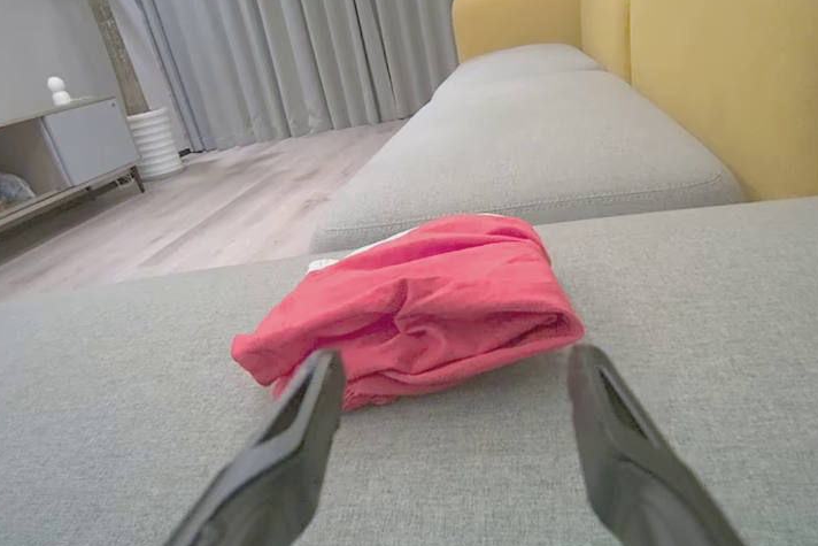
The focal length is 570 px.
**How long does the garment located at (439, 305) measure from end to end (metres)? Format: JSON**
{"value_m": 0.154}

